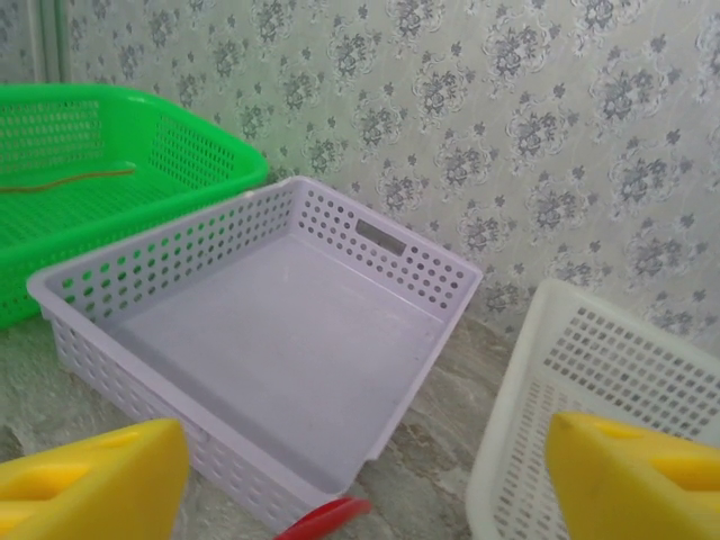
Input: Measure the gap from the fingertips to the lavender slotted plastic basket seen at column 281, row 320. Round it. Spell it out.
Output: Thirty-six centimetres.
